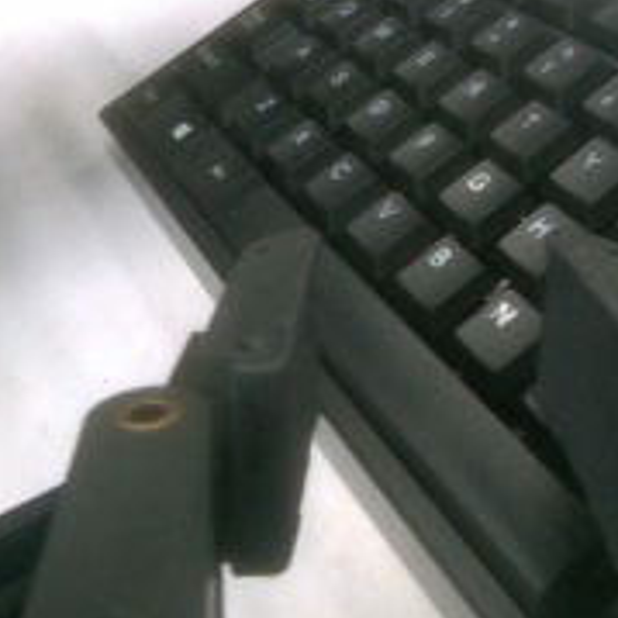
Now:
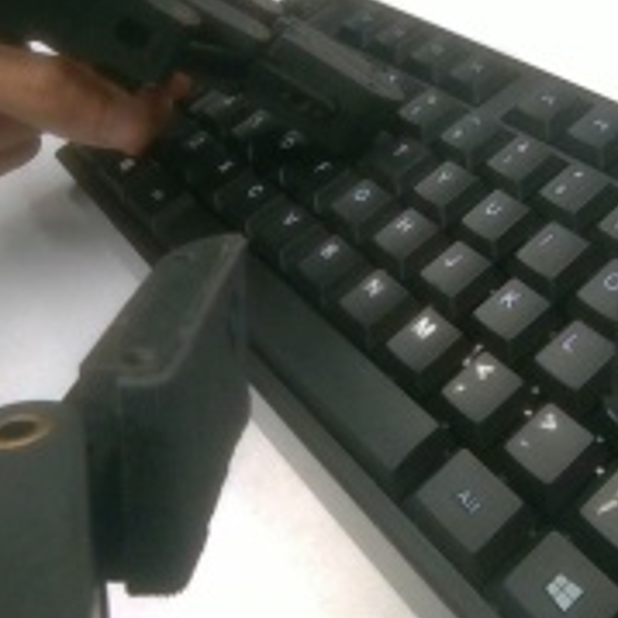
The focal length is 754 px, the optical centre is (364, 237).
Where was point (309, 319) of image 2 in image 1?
[412, 352]
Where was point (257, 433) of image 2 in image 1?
[341, 492]
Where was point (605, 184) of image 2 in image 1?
out of view
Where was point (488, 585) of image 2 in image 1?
out of view
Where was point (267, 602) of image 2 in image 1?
out of view
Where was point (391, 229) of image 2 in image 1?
[522, 232]
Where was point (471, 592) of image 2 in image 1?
out of view
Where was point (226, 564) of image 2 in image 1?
out of view
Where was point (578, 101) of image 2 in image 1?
out of view
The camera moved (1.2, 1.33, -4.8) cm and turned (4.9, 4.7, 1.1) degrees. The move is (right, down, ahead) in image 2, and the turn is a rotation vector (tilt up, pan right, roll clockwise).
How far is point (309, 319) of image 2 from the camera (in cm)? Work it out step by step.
Match in image 1: (412, 352)
Lens distortion: small
Without the rotation = (412, 352) rotated by (-4.9, -4.7, -1.1) degrees = (353, 418)
Parallax in y = 418 - 319 = 99 px
Pixels from centre = 418 - 237 = 181 px
Depth = (focal length * move down - pixels from centre * move ahead) / parallax = (754 * 1.33 - 181 * (-4.8)) / 99 = (1002.82 - (-868.8)) / 99 = 1871.62 / 99 = 18.9 cm
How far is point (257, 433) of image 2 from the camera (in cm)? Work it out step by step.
Match in image 1: (341, 492)
Lens distortion: small
Without the rotation = (341, 492) rotated by (-4.9, -4.7, -1.1) degrees = (283, 569)
Parallax in y = 569 - 433 = 136 px
Pixels from centre = 569 - 237 = 332 px
Depth = (focal length * move down - pixels from centre * move ahead) / parallax = (754 * 1.33 - 332 * (-4.8)) / 136 = (1002.82 - (-1593.6)) / 136 = 2596.42 / 136 = 19.1 cm
